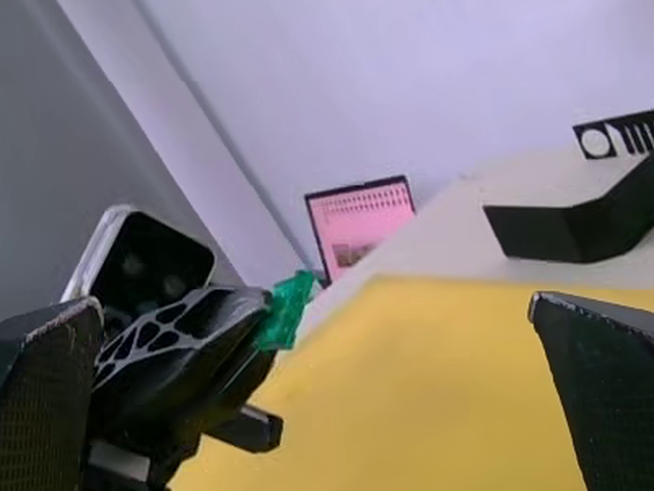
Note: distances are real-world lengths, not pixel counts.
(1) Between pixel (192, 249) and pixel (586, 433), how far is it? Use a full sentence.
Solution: The vector from pixel (586, 433) to pixel (192, 249) has a length of 167 mm.
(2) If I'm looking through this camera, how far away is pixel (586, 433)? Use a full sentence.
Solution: Seen from the camera, pixel (586, 433) lies at a depth of 94 mm.
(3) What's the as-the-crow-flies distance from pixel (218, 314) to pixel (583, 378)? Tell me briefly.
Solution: From pixel (218, 314) to pixel (583, 378) it is 83 mm.
